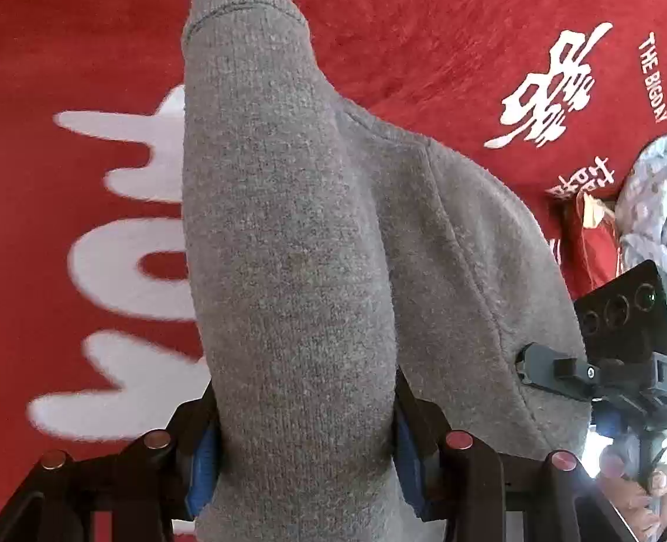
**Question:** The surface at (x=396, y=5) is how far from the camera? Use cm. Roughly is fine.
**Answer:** It's roughly 18 centimetres from the lens.

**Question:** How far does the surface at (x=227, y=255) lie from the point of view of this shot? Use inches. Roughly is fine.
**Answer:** That's 4 inches.

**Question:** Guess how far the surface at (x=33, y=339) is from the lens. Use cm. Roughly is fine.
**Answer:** 14 centimetres.

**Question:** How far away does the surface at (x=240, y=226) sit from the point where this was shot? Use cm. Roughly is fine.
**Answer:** Somewhere near 9 centimetres.

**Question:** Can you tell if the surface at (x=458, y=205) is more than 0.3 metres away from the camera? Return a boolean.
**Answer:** false

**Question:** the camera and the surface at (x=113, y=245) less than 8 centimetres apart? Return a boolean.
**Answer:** false

